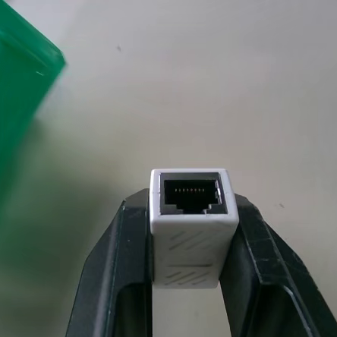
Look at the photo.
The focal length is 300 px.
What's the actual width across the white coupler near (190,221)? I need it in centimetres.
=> 2.0 centimetres wide.
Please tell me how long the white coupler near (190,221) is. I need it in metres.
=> Best guess, 0.033 metres.
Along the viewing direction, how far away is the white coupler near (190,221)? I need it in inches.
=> Estimated at 2.7 inches.
